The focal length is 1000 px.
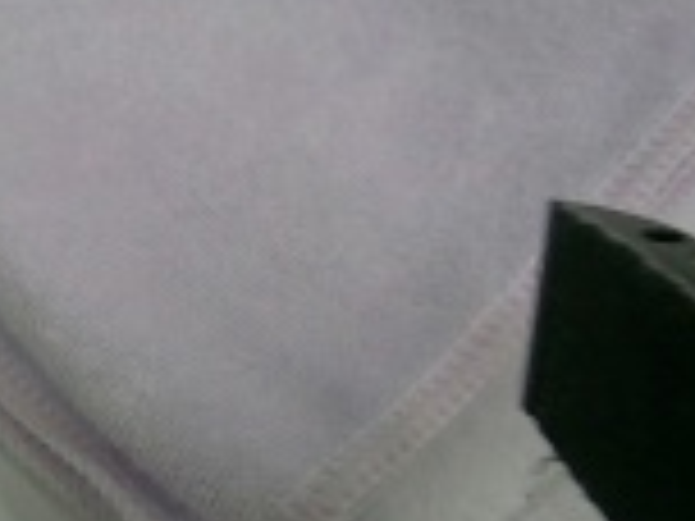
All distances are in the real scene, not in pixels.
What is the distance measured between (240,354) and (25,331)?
1.28 inches

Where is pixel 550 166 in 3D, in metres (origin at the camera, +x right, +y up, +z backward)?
(0.030, 0.015, -0.167)

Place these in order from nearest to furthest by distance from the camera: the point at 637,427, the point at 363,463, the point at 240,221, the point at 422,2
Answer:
1. the point at 637,427
2. the point at 363,463
3. the point at 240,221
4. the point at 422,2

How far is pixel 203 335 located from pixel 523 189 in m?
0.056

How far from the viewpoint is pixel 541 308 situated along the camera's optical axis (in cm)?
11.0

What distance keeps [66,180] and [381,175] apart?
0.052m

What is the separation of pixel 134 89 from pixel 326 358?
0.063 m

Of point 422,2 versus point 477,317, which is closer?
point 477,317

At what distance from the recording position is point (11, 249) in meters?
0.151

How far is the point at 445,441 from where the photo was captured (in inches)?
6.18

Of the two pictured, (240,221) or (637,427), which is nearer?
(637,427)

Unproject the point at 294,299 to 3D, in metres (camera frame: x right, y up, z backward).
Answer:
(-0.008, -0.006, -0.152)

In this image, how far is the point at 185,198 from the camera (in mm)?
161

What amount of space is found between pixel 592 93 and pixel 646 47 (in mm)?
12

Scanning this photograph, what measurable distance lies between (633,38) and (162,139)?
0.259 feet

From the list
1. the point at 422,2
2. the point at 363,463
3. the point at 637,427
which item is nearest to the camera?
the point at 637,427

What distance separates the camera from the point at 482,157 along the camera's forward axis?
0.556 ft

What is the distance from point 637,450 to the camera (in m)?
0.095

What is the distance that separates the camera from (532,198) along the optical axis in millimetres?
164

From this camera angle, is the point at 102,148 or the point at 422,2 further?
the point at 422,2

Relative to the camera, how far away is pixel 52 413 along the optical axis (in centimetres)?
14.3

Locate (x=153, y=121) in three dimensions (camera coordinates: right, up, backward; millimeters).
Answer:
(-34, 24, -170)

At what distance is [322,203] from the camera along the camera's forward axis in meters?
0.164
